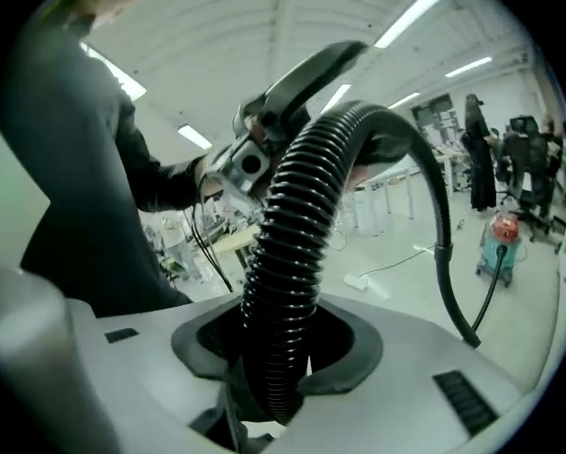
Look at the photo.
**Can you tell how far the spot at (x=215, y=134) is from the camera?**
About 269.9 centimeters.

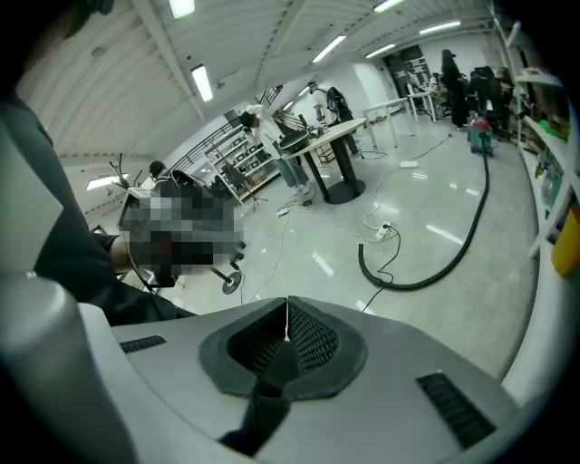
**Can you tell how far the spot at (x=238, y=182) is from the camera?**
About 260.1 centimeters.

